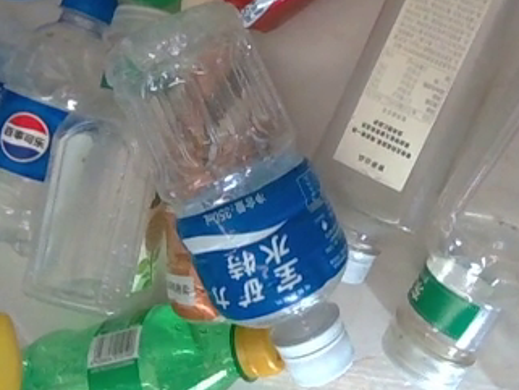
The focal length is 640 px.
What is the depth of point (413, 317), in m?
0.28
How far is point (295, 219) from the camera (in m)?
0.25
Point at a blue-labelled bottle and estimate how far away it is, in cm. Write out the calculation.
Pixel: (262, 235)
Edges: (160, 21), (330, 381)
Apparent size = √((330 − 160)² + (381 − 21)²) = 398 px
Actual size ≈ 16.2 cm
Depth = focal length × actual size / apparent size = 640 × 16.2 / 398 = 26.1 cm
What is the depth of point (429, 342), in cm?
27.9
